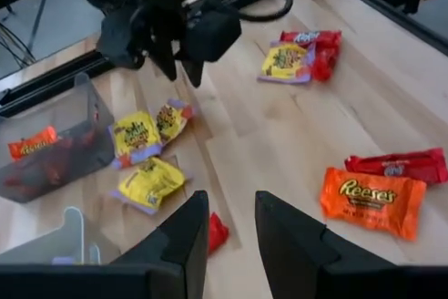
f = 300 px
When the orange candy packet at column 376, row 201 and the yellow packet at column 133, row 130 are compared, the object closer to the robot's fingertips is the orange candy packet.
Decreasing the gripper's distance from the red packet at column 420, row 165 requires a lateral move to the right.
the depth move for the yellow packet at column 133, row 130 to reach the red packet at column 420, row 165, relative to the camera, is closer
